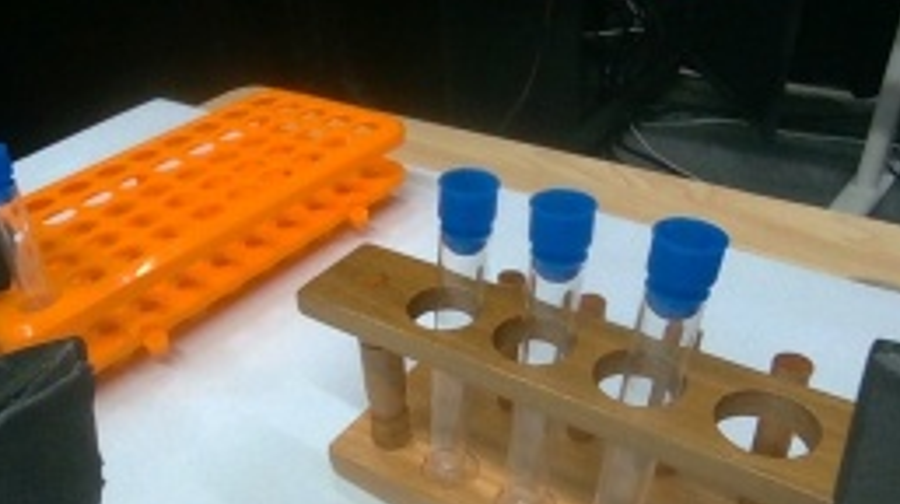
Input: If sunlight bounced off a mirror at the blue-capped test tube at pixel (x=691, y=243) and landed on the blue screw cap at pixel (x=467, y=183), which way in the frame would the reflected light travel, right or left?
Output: Left.
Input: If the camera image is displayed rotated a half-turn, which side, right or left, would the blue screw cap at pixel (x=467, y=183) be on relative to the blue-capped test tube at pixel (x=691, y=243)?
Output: Right.
